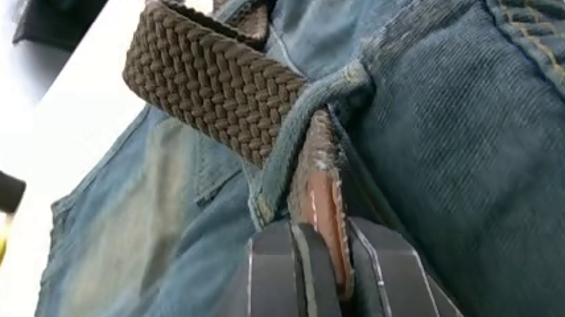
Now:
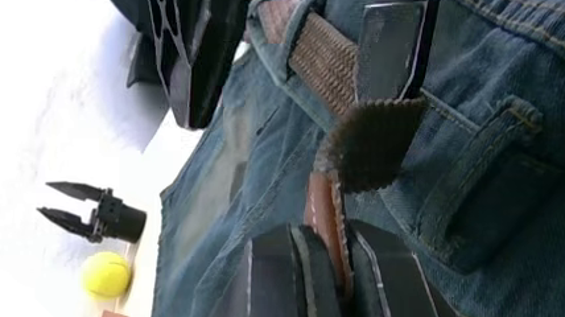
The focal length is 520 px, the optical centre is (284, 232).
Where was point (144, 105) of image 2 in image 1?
[33, 65]
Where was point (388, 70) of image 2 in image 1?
moved
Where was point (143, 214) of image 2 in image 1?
[21, 184]
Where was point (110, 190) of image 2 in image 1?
out of view
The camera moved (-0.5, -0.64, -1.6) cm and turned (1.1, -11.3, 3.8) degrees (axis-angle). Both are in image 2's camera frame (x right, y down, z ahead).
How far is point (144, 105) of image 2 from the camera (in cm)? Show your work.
In image 1: (33, 65)
Lens distortion: small
Corrected for the turn = (33, 65) rotated by (-1.1, 11.3, -3.8) degrees = (142, 100)
Disparity in y = 100 - 105 = -5 px, too small to triangulate
Estimated depth ~ 100.9 cm
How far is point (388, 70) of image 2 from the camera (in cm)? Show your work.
In image 1: it moved, so can't triangulate
Estimated depth ~ 17.3 cm
